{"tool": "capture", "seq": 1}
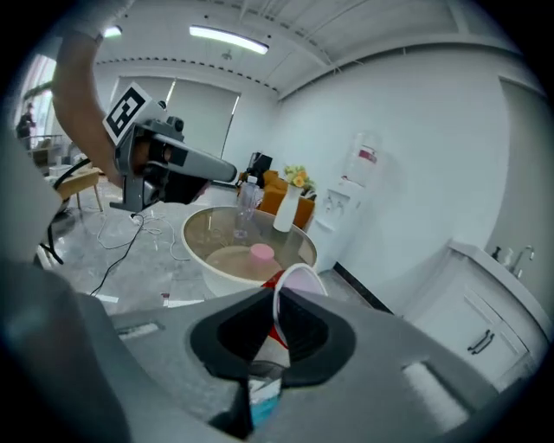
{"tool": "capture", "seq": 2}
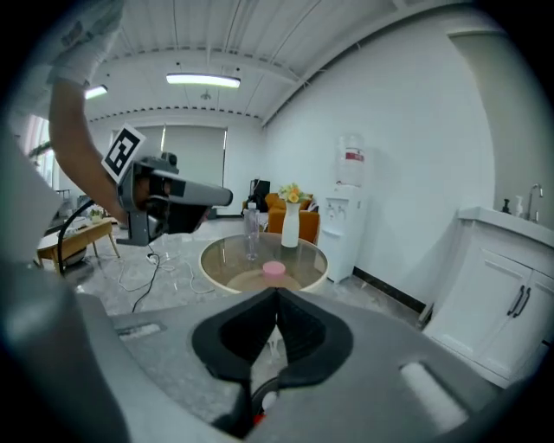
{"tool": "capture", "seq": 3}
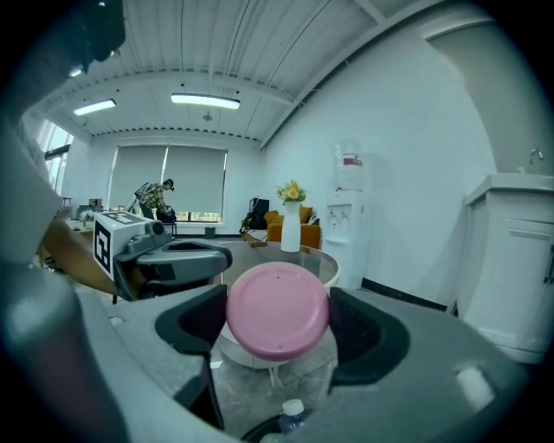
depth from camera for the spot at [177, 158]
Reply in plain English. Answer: Looking through the camera, the spot at [177, 158] is about 296.2 cm away.
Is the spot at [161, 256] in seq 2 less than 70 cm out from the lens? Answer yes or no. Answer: No
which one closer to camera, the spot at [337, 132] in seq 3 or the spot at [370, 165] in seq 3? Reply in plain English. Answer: Of the spot at [337, 132] in seq 3 and the spot at [370, 165] in seq 3, the lower depth value goes to the spot at [370, 165] in seq 3.
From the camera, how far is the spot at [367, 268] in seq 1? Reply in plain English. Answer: The range from the camera to the spot at [367, 268] in seq 1 is 101.5 cm.
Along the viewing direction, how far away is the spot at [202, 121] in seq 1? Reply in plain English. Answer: The spot at [202, 121] in seq 1 lies at roughly 256.7 cm from the camera.
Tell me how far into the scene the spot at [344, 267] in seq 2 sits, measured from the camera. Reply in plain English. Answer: The picture puts the spot at [344, 267] in seq 2 at a depth of 110.2 cm.
